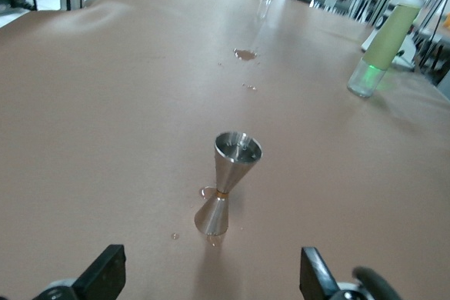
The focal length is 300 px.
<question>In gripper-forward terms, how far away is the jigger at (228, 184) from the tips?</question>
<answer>0.142 m</answer>
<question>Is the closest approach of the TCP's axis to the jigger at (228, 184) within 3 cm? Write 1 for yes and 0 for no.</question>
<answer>1</answer>
